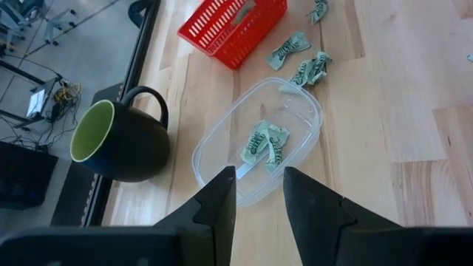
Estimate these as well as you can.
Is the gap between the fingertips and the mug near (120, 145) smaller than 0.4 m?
yes
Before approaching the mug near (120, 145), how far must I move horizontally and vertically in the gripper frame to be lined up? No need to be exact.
You'd move 15 cm to the left and 5 cm down.
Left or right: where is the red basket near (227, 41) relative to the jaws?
I'd say left.
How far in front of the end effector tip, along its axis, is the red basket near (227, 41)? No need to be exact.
Approximately 25 cm.
